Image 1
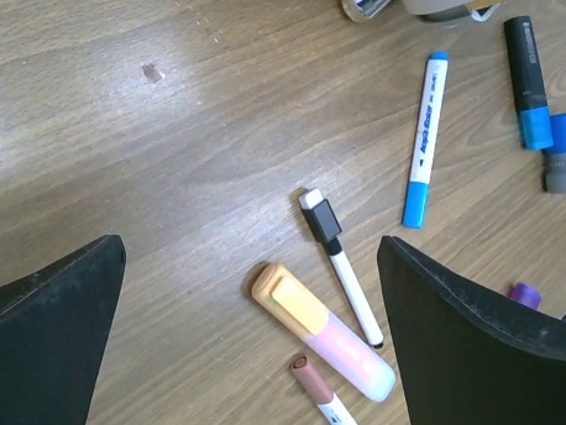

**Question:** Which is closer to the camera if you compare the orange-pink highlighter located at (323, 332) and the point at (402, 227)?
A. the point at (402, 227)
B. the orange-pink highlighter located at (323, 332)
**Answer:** B.

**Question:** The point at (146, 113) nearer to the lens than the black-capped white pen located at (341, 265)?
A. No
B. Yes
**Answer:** B.

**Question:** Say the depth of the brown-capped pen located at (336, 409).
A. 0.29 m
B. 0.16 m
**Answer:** A.

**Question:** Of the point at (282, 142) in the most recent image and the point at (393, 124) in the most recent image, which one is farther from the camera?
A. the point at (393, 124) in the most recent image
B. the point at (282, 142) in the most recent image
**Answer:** A.

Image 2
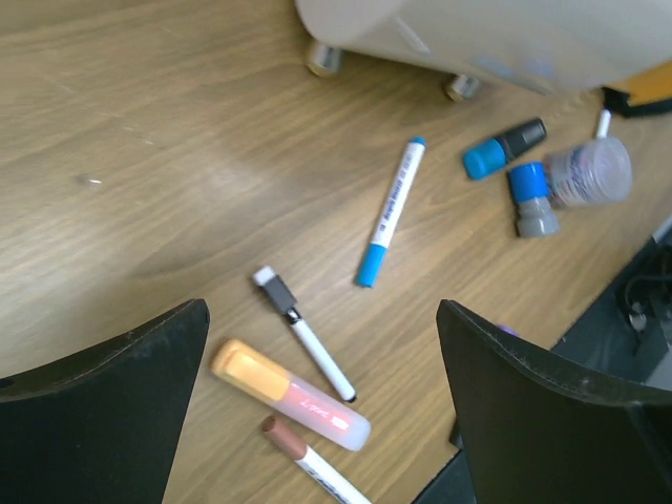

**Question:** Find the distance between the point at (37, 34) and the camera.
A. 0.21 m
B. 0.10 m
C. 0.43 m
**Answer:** A.

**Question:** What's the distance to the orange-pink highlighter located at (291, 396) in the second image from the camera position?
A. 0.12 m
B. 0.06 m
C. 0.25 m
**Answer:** C.

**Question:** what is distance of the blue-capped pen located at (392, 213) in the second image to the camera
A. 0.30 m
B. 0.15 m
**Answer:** A.

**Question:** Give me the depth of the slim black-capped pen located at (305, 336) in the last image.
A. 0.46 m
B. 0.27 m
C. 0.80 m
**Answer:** B.

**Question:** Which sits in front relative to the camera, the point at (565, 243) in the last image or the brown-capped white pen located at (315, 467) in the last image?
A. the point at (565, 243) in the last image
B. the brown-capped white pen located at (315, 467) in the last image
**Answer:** B.

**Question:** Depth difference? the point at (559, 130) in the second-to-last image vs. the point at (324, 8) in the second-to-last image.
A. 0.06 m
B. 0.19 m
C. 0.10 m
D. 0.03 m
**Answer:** C.

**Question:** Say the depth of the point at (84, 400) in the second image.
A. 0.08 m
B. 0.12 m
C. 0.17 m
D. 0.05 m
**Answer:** A.

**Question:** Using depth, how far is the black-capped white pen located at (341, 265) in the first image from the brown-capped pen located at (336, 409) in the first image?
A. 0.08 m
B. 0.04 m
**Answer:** A.

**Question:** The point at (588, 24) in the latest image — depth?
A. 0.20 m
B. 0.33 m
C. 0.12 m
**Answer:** A.

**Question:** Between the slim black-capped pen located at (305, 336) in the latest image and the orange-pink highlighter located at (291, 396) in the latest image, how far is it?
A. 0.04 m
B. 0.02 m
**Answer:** A.

